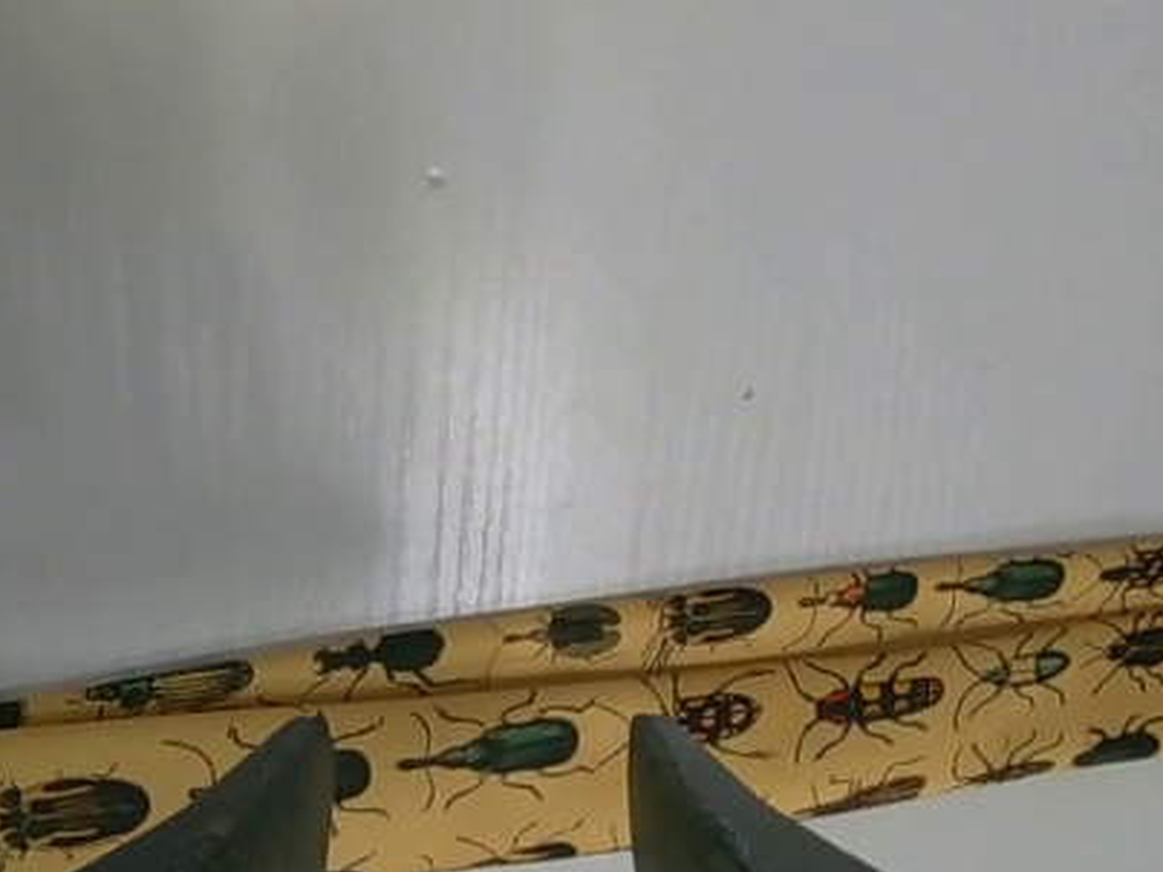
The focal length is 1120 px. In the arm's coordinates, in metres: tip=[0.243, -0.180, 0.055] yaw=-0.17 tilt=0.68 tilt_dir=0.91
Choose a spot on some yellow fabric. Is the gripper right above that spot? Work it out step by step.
Yellow fabric: at (913, 679)
Going straight down, the gripper lands at: (399, 656)
Gap right in the image ≈ 0.097 m
Gap up in the image ≈ -0.016 m
Image right, in the arm's axes = (cos(yaw), sin(yaw)) = (cos(-0.17), sin(-0.17)) = (0.986, -0.169)
Image up, in the arm's axes = (-sin(yaw), cos(yaw)) = (0.169, 0.986)
Move = gap right × image right + gap up × image up = 0.097 × (0.986, -0.169) + (-0.016) × (0.169, 0.986) = (0.093, -0.032) m
Target = tip + move = (0.243, -0.180) + (0.093, -0.032) = (0.336, -0.212) m
Length of the move = √(0.093² + (-0.032)²) = 0.098 m
Lined up (within 0.02 m)? 0.098 ≥ 0.02, so no
